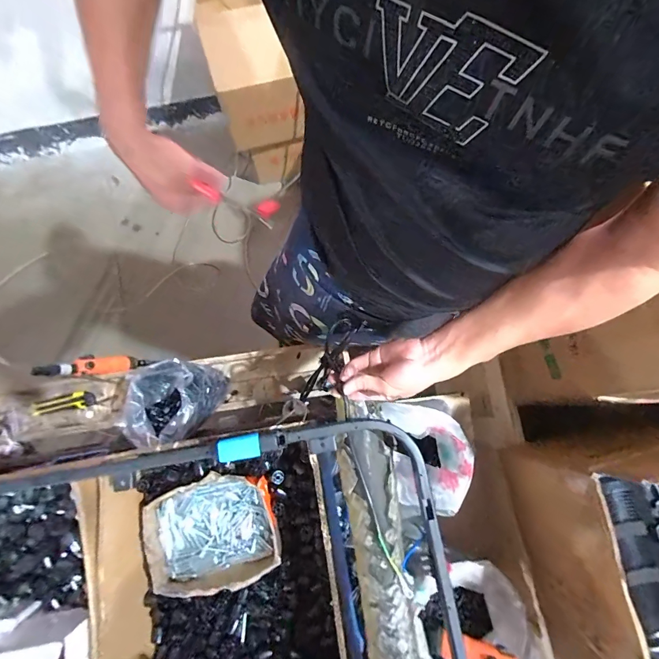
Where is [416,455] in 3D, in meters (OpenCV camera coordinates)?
(0.119, 0.172, 0.486)

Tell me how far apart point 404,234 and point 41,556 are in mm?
755

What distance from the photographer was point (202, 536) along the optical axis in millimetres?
603

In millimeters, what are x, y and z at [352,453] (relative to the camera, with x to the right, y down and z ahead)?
(34, 179, 512)

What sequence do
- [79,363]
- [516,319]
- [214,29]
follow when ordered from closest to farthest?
[516,319] → [79,363] → [214,29]

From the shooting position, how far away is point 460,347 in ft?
1.403

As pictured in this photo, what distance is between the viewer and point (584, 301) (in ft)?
1.149

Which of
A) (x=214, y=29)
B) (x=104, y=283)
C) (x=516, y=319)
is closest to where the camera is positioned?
(x=516, y=319)

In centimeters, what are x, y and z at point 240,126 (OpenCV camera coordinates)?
(-30.6, -70.3, 122.2)

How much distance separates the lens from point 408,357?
1.526 feet

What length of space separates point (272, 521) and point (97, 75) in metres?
0.640

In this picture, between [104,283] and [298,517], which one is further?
[104,283]

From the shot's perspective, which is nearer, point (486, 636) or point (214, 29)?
point (486, 636)

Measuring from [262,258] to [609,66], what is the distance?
1.511 meters

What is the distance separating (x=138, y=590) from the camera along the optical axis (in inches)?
22.16

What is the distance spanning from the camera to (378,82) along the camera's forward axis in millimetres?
216

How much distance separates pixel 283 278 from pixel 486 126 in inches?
18.24

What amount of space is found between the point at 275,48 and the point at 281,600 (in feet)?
4.467

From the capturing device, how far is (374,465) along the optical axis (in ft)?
1.686

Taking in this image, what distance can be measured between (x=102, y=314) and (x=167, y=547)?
1165mm

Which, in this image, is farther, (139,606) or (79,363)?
(79,363)

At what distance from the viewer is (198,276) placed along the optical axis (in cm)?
148.4

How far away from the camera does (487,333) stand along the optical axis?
1.333ft
